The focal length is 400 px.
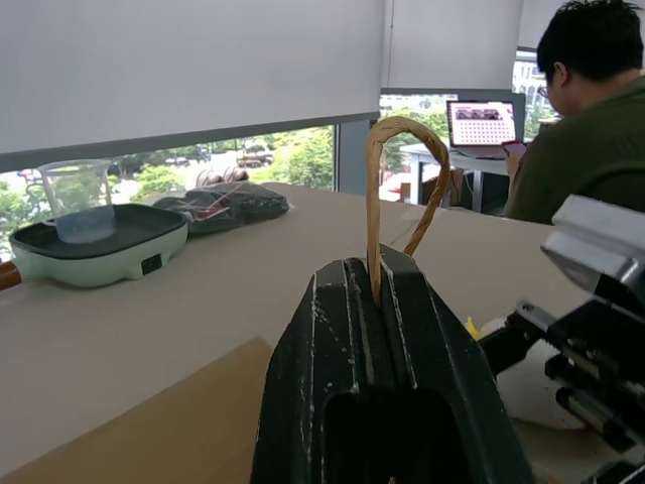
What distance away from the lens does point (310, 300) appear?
0.234 feet

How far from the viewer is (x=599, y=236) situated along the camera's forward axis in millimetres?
145

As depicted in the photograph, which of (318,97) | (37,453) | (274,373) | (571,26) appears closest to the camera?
(274,373)

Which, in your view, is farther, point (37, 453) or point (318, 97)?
point (318, 97)

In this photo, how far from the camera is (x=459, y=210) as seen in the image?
761 mm

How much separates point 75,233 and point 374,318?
53.0 centimetres

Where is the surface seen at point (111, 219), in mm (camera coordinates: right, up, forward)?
(-280, 28, 528)

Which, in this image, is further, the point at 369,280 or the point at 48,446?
the point at 48,446

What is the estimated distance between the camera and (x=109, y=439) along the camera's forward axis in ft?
0.80

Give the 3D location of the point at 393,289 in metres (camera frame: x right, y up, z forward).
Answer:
(0.012, -0.009, 0.070)

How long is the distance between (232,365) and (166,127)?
2.227 ft

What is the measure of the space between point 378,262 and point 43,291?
1.580 ft

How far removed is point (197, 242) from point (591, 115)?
2.575 ft

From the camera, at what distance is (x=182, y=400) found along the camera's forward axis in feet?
0.90

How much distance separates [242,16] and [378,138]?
989mm

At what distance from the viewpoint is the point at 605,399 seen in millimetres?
180

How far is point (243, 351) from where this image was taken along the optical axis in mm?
332

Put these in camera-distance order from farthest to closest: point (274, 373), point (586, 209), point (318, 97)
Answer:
point (318, 97), point (586, 209), point (274, 373)

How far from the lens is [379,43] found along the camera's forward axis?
1363 mm

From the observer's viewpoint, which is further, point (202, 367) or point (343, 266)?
point (202, 367)

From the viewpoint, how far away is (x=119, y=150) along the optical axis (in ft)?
2.54

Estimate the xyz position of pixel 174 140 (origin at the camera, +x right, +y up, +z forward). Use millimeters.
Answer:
(-318, 216, 861)
